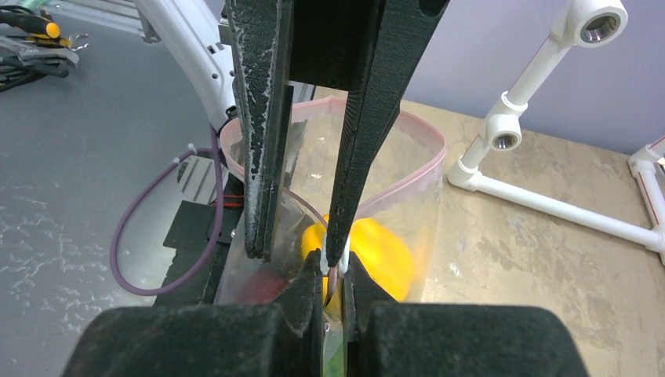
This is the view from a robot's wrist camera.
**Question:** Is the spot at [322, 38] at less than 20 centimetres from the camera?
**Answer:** yes

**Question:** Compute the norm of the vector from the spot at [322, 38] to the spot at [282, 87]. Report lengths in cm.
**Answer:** 4

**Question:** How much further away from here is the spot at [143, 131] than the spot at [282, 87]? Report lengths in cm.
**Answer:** 40

